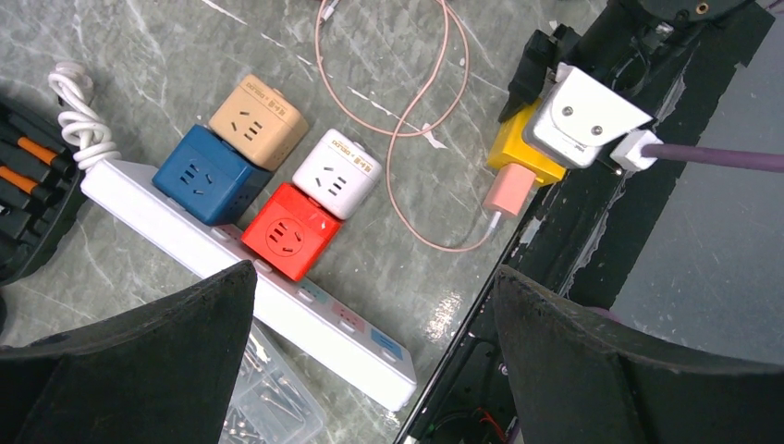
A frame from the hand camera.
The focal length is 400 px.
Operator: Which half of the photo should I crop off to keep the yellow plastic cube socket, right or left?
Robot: Left
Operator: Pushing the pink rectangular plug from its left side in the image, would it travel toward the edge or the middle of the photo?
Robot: The edge
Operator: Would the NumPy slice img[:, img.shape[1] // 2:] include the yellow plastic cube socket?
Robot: Yes
